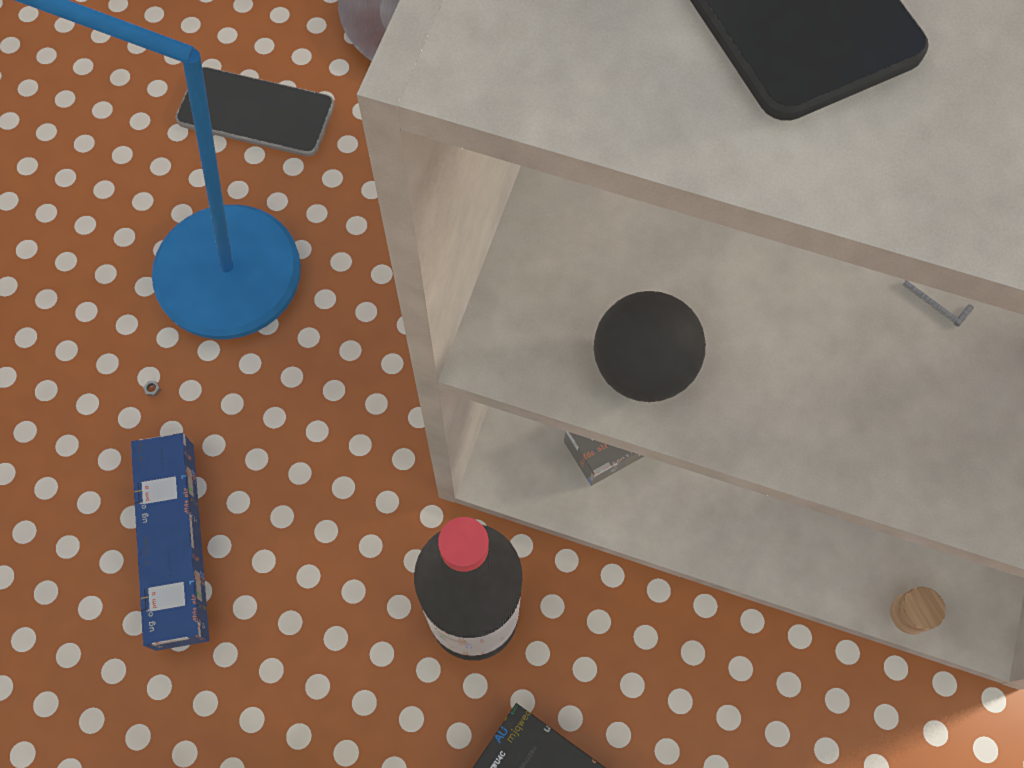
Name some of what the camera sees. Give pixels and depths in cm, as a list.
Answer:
- hex key (939, 307): 69.3 cm
- bottle (469, 588): 70.4 cm

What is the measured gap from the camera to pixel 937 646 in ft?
2.984

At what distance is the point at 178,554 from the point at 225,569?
49mm

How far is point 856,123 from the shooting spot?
15.77 inches

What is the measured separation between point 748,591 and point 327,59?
68.0 centimetres

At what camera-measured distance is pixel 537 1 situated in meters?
0.418

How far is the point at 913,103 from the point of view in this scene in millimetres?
404

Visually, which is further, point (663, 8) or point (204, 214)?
point (204, 214)

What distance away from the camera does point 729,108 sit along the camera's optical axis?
0.402 meters

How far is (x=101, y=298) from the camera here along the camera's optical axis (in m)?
1.029

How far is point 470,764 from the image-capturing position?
2.911 feet

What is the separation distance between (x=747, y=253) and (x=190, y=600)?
530 millimetres

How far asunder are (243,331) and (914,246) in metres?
0.734

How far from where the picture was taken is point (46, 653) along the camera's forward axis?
91.4 centimetres

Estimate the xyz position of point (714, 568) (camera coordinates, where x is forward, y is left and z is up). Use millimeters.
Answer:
(930, -174, -159)

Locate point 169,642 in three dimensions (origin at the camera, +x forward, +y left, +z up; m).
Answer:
(0.889, 0.281, -0.212)

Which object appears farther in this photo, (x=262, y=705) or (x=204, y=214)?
(x=204, y=214)
